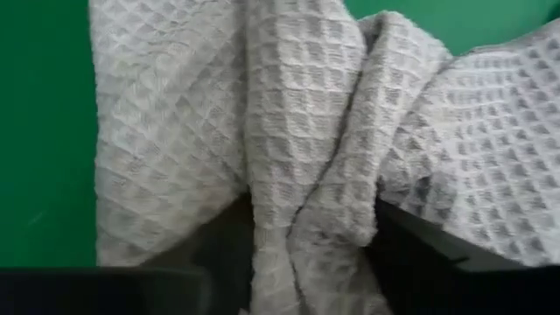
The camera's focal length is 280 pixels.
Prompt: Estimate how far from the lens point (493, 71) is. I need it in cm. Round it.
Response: 11

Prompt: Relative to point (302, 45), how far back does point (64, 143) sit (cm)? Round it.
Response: 2

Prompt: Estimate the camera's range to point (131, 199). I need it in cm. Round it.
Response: 8

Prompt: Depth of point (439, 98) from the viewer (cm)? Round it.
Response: 9

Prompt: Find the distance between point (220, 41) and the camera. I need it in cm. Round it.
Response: 9

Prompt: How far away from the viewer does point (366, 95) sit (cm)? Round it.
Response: 8

